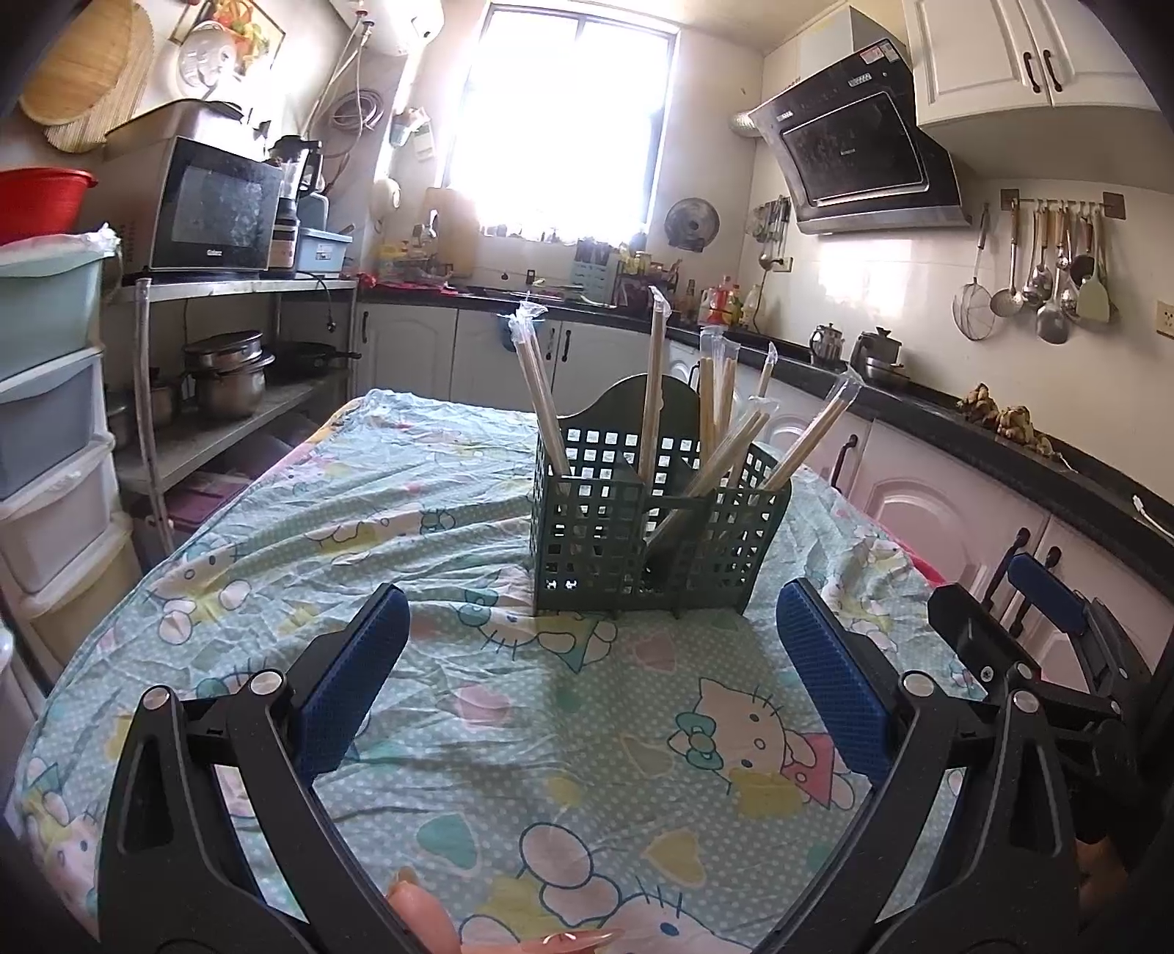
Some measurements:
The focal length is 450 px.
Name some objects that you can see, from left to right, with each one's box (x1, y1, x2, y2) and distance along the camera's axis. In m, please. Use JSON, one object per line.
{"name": "Hello Kitty tablecloth", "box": [17, 391, 980, 954], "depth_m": 0.184}
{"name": "stainless steel pot", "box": [183, 330, 262, 374], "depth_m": 0.814}
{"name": "stainless steel pot", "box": [194, 354, 274, 420], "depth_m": 0.863}
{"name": "green plastic basket", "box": [531, 375, 791, 613], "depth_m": 0.286}
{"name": "wrapped wooden chopsticks", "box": [638, 285, 671, 488], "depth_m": 0.275}
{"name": "wrapped wooden chopsticks", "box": [648, 397, 778, 555], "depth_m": 0.258}
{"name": "wrapped wooden chopsticks", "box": [762, 368, 863, 492], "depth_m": 0.264}

